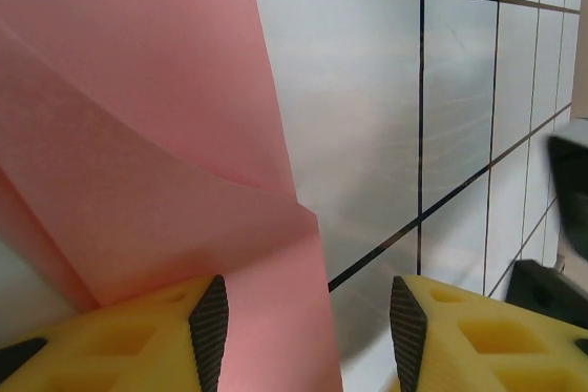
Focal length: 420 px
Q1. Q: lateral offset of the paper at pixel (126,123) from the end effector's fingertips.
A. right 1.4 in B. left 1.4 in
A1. B. left 1.4 in

